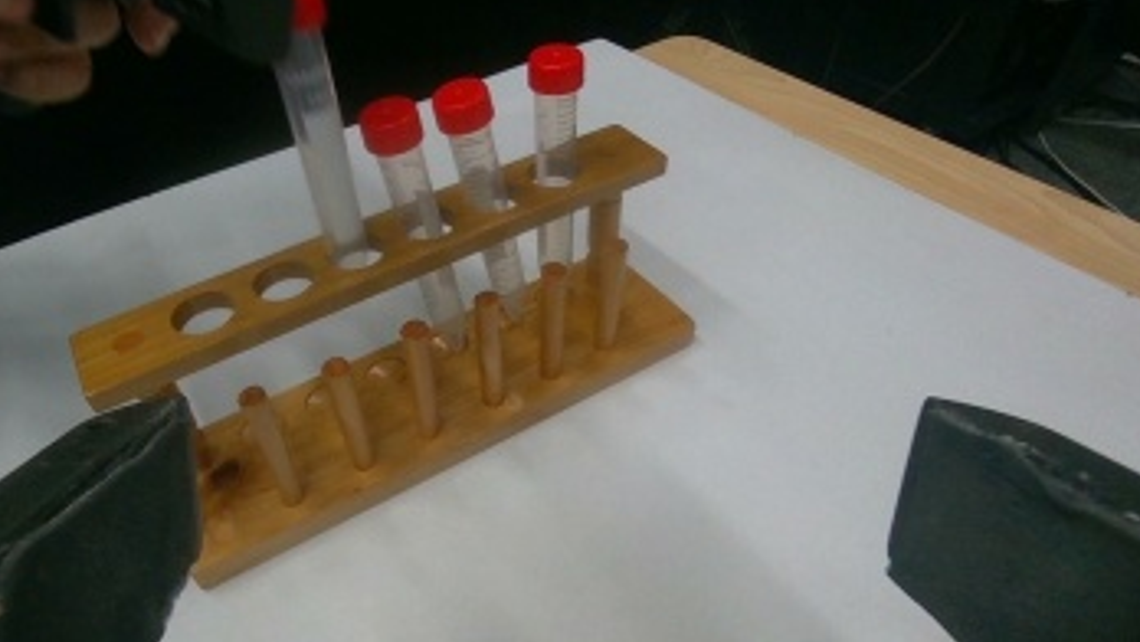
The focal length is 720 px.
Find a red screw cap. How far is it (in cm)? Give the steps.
Position in the image: (391, 129)
Edges: (362, 133), (419, 118)
Apparent size = sqrt((419 - 362)**2 + (133 - 118)**2) = 59 px
Real size ~ 2.0 cm
Depth = focal length * real size / apparent size = 720 * 2.0 / 59 = 24.4 cm
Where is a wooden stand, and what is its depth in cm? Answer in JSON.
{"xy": [473, 401], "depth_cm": 30.5}
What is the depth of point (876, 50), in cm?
131.1
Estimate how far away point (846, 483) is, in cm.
28.2
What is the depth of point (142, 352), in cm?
23.7
